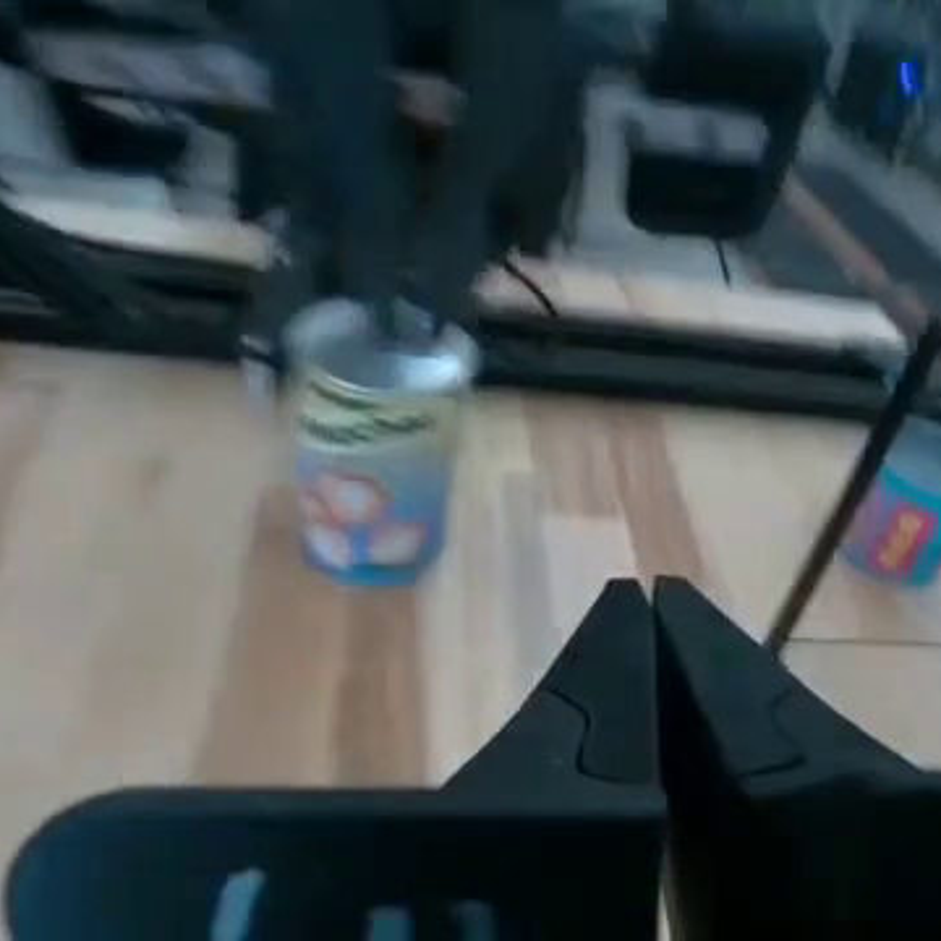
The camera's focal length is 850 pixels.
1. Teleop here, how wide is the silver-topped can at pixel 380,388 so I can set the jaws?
Somewhere near 5.9 centimetres.
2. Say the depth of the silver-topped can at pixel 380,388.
29.5 centimetres.
